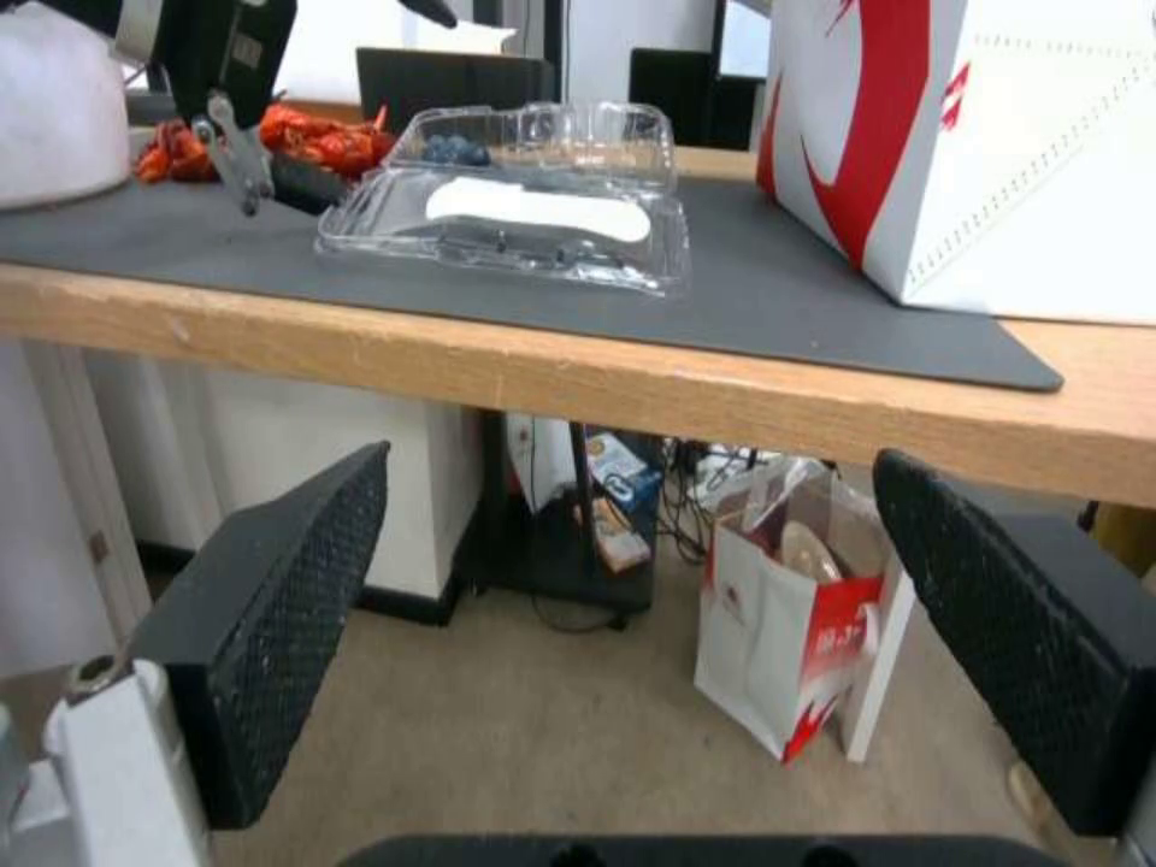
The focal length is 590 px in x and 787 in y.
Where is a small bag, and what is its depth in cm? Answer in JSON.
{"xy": [796, 625], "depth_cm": 94.4}
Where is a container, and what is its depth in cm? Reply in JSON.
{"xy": [517, 192], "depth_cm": 34.8}
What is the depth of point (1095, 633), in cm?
7.2
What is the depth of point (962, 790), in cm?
103.4
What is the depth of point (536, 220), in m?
0.323
